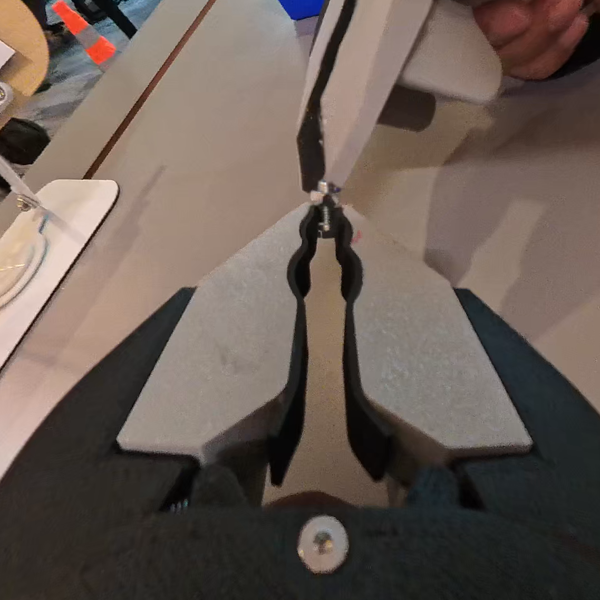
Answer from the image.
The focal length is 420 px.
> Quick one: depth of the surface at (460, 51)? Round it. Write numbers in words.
Five inches.
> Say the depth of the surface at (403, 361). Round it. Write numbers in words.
Three inches.
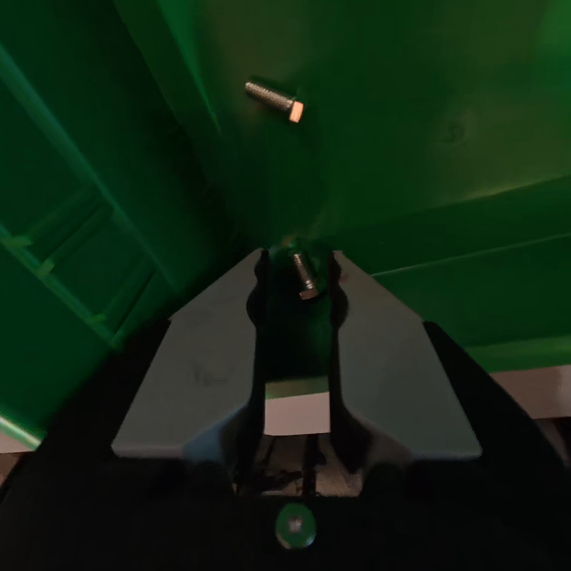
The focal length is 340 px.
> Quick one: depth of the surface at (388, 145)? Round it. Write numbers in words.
Five inches.
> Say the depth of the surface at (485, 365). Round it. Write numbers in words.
Five inches.
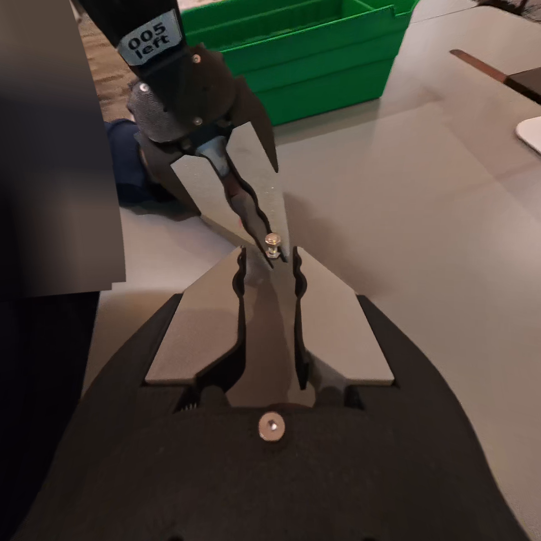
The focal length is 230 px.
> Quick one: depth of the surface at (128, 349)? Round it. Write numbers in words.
Three inches.
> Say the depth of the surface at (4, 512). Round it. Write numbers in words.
Eight inches.
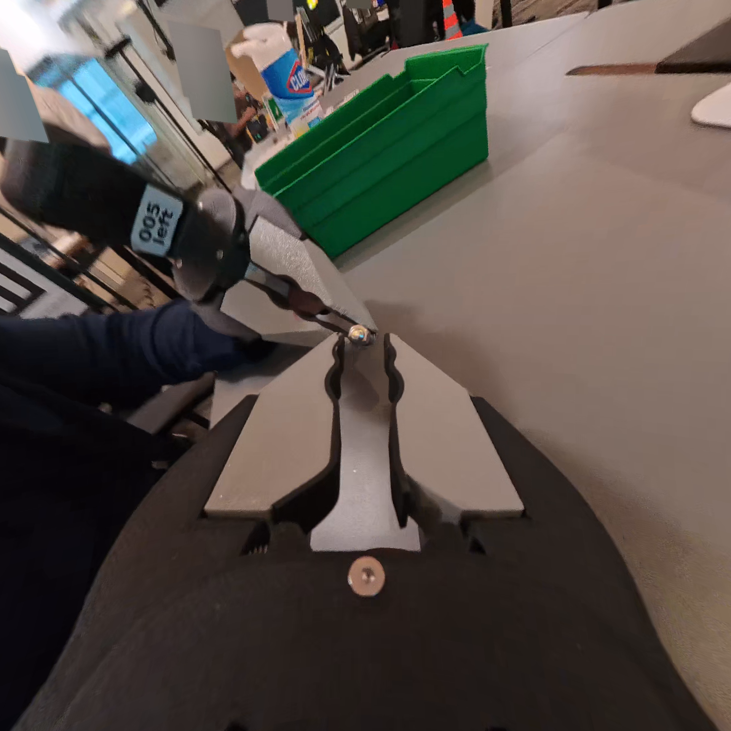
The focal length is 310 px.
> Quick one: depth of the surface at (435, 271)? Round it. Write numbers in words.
Twelve inches.
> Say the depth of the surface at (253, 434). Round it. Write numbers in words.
Three inches.
